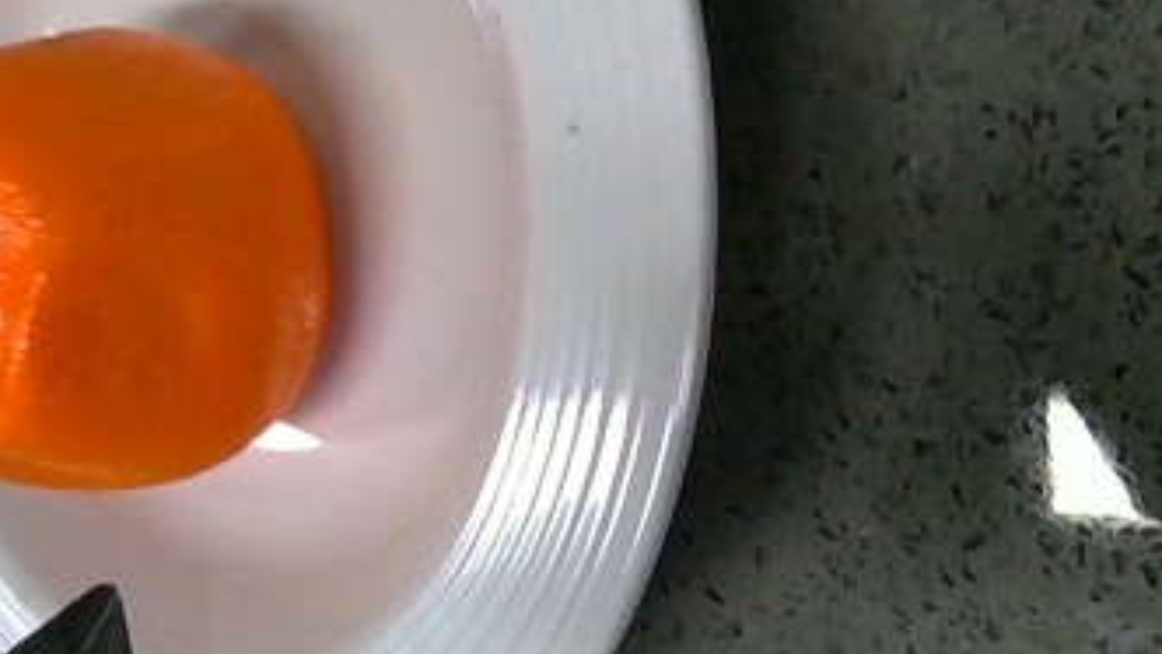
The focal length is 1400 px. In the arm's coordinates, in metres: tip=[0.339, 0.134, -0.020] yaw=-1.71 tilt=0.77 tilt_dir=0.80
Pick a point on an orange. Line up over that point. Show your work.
Orange: at (85, 239)
Spot straight below the gripper: (1058, 448)
Error right in the image ≈ -0.113 m
Error up in the image ≈ 0.022 m
Image right, in the arm's axes = (cos(yaw), sin(yaw)) = (cos(-1.71), sin(-1.71)) = (-0.139, -0.990)
Image up, in the arm's axes = (-sin(yaw), cos(yaw)) = (0.990, -0.139)
Move = error right × image right + error up × image up = -0.113 × (-0.139, -0.990) + 0.022 × (0.990, -0.139) = (0.037, 0.109) m
New position = tip + move = (0.339, 0.134) + (0.037, 0.109) = (0.376, 0.243) m
Distance to move = √(0.037² + 0.109²) = 0.115 m
Lined up already (within 0.02 m)? 0.115 ≥ 0.02, so no
